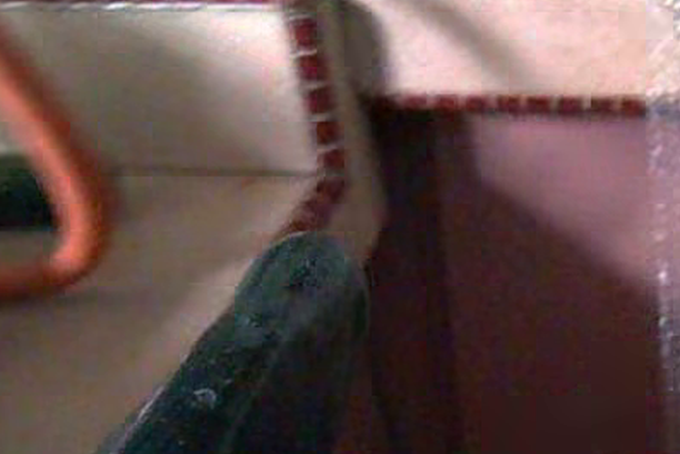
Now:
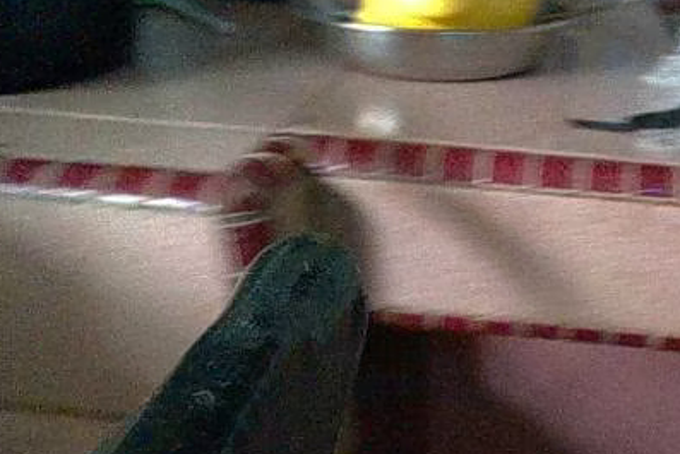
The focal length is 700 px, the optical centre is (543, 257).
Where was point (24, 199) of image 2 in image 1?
[158, 11]
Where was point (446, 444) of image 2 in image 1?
[452, 213]
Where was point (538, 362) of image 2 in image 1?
[511, 136]
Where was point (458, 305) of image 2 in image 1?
[447, 85]
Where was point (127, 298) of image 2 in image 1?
[227, 80]
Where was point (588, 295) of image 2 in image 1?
[535, 69]
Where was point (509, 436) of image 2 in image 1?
[497, 201]
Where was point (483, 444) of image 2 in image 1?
[480, 211]
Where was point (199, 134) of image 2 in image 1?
out of view
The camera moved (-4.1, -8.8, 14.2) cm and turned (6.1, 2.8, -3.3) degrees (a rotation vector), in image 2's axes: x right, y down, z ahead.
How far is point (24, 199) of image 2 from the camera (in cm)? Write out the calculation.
In image 1: (158, 11)
Lens distortion: small
Without the rotation = (158, 11) rotated by (-6.1, -2.8, 3.3) degrees = (139, 64)
Disparity in y = 64 - 199 = -135 px
Pixels from centre = 64 - 257 = -193 px
Depth = (focal length × move down - pixels from centre × move ahead) / disparity = (700 × (-8.8) - (-193) × 14.2) / (-135) = (-6160 - (-2740.6)) / (-135) = -3419.4 / (-135) = 25.3 cm
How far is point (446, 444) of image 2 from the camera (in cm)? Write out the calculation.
In image 1: (452, 213)
Lens distortion: small
Without the rotation = (452, 213) rotated by (-6.1, -2.8, 3.3) degrees = (418, 281)
Disparity in y = 281 - 444 = -163 px
Pixels from centre = 281 - 257 = 24 px
Depth = (focal length × move down - pixels from centre × move ahead) / disparity = (700 × (-8.8) - 24 × 14.2) / (-163) = (-6160 - 340.8) / (-163) = -6500.8 / (-163) = 39.9 cm
